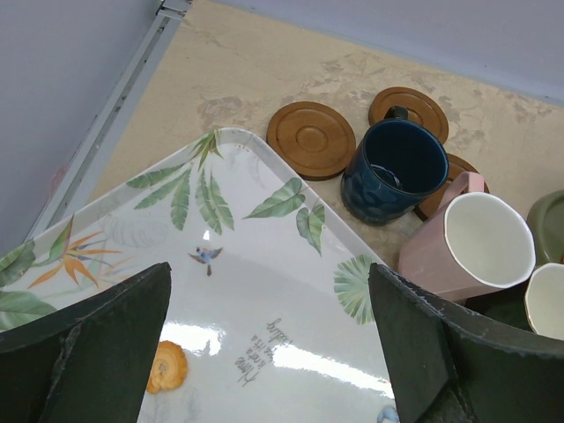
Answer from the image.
Input: Give me the depth of the point at (499,307).
Output: ~11.2 in
Input: i need the depth for the point at (246,224)
Output: ~14.1 in
Input: Give me the direct distance from the point at (274,161) to the point at (330,46).
Output: ~9.1 in
Input: How much further from the camera does the point at (401,78) appear to be than the point at (274,161)?
Output: ~4.3 in
Input: Give me the depth of the point at (307,266).
Output: ~13.8 in
Input: Which one's nearer, the point at (263,107) or the point at (330,46)?
Output: The point at (263,107)
Input: What distance separates the point at (401,78) from the point at (307,266)?
Output: ~12.8 in
